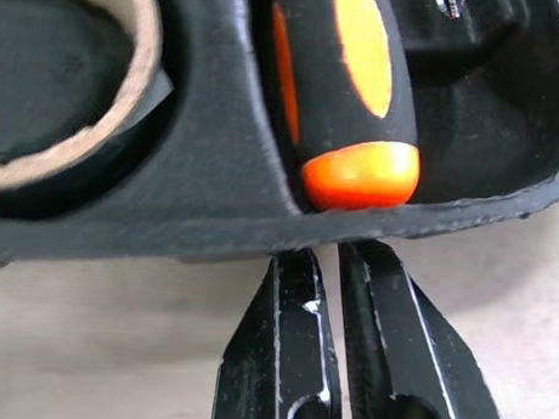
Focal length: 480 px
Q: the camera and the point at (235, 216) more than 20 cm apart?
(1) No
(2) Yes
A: 1
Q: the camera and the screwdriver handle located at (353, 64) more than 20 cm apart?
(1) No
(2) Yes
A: 1
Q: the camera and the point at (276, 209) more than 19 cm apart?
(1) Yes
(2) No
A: 2
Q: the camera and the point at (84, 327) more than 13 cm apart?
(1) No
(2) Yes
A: 1
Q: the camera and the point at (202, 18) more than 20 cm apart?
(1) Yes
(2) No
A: 2
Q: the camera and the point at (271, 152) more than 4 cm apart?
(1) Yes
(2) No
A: 1
